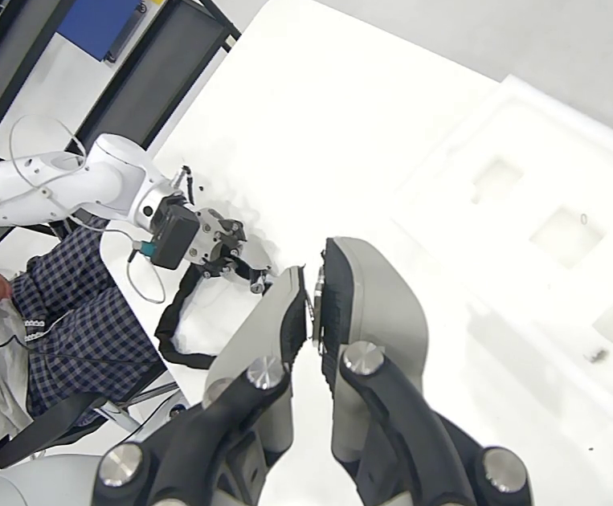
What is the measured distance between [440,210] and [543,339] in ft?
0.55

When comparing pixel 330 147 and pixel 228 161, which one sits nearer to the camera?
pixel 330 147

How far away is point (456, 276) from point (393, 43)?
352 millimetres

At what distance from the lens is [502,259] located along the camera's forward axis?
37.6 cm

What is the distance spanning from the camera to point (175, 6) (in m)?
1.28

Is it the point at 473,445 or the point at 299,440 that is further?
the point at 299,440

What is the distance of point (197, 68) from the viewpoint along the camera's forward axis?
3.678ft

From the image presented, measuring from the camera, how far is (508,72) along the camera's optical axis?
3.461 feet

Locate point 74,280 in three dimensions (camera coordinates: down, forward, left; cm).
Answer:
(6.2, 86.9, 52.2)

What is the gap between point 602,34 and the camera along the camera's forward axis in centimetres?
95.1

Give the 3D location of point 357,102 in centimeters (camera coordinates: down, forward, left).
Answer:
(-21.4, 54.7, -6.9)

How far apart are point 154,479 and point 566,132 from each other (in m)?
0.45

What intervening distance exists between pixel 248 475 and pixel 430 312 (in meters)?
0.38

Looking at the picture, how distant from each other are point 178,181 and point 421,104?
1.127ft

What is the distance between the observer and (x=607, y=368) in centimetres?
31.1

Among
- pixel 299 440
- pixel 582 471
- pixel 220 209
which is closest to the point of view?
pixel 582 471

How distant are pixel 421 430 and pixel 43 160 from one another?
567 millimetres

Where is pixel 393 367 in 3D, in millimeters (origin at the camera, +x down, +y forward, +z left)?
(26, 85, -19)

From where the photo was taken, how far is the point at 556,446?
1.117 feet

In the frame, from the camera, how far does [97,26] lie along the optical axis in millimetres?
2040

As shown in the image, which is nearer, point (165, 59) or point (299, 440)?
point (299, 440)

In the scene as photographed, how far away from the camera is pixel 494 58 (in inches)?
42.77

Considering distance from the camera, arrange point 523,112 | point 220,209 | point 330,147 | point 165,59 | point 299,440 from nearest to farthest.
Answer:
point 523,112
point 299,440
point 330,147
point 220,209
point 165,59
